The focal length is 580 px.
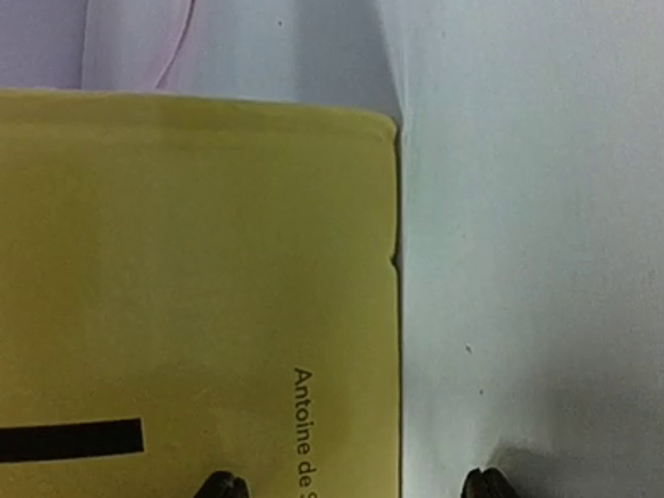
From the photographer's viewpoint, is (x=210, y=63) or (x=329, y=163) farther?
(x=210, y=63)

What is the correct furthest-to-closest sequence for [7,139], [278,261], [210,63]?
[210,63], [278,261], [7,139]

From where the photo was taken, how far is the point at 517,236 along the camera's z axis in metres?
0.091

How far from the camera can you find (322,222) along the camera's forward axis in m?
0.111

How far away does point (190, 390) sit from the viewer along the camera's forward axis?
9.9cm

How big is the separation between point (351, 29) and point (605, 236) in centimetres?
8.2

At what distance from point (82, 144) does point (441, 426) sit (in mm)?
84

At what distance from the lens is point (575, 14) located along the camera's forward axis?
0.251ft

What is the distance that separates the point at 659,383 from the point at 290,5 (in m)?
0.139

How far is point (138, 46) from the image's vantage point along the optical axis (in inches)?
14.30

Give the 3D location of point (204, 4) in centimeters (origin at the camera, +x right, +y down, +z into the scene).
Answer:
(-5.6, -10.4, 23.1)

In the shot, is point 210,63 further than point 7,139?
Yes

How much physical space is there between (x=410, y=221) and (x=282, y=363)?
0.038 m

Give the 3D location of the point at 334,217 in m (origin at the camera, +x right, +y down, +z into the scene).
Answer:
(0.000, -0.006, 0.112)

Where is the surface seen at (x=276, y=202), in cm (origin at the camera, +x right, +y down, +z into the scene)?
(-1.0, -0.8, 10.6)

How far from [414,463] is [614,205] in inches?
2.77

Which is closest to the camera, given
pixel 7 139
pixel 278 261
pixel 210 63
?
pixel 7 139

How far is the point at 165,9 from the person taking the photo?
294 mm

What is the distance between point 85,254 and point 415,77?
7.0 centimetres

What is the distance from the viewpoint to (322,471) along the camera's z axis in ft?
0.368

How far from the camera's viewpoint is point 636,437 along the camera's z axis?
0.235 ft

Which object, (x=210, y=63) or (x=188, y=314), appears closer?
(x=188, y=314)

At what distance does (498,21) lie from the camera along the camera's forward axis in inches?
3.57
